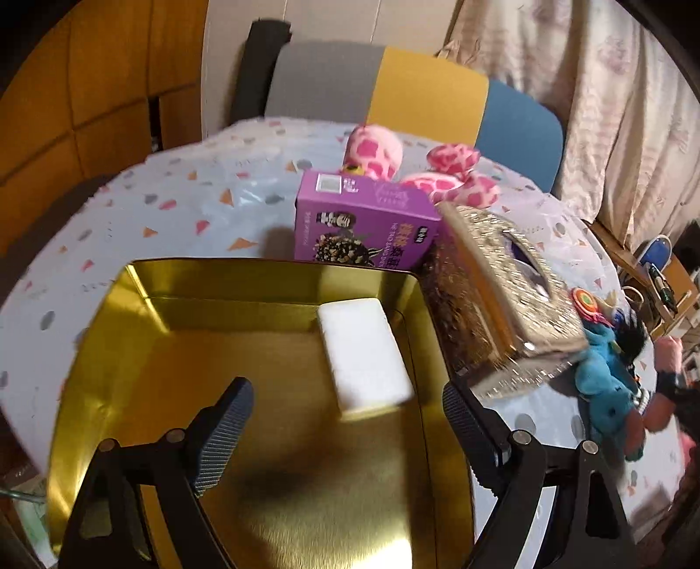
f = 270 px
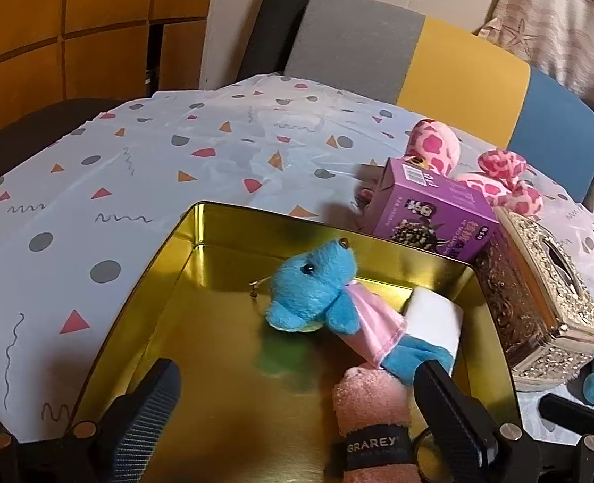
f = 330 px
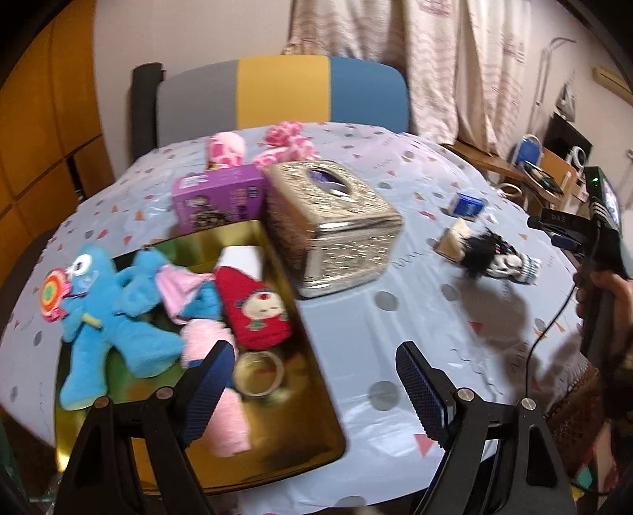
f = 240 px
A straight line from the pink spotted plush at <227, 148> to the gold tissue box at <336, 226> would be 10.2 in long.
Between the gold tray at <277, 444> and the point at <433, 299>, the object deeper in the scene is the point at <433, 299>.
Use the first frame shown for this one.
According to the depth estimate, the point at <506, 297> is 6.1 in from the camera.
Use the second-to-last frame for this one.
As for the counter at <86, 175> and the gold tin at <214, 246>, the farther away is the counter.
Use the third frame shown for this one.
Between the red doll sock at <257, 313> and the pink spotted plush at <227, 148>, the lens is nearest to the red doll sock.
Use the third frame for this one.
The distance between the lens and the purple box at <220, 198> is 10.8 in.
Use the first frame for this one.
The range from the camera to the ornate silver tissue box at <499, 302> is 6.2 in.
